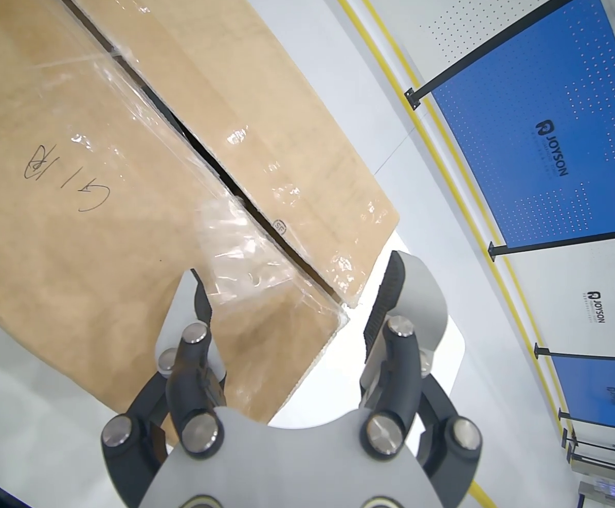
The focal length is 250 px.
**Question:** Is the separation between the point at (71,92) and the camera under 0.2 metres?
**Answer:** yes

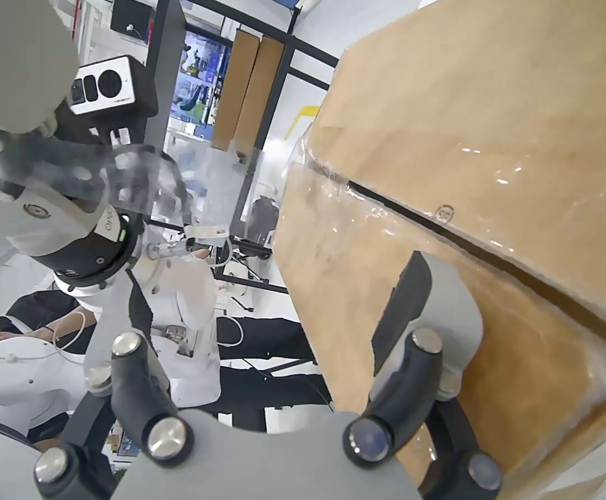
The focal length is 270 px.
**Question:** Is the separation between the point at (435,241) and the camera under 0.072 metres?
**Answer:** no

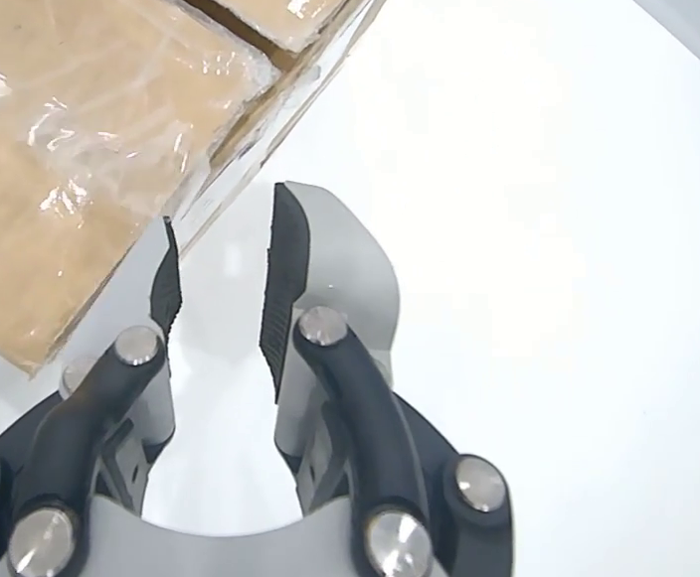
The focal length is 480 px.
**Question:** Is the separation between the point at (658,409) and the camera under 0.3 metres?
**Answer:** no

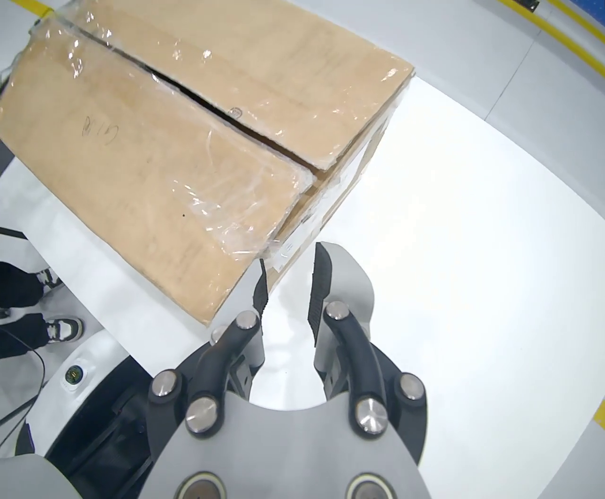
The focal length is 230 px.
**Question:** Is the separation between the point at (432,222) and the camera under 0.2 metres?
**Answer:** no

